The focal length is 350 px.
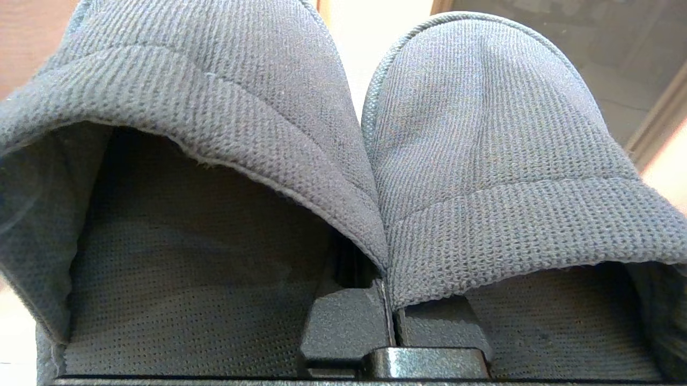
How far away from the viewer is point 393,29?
1.155 metres
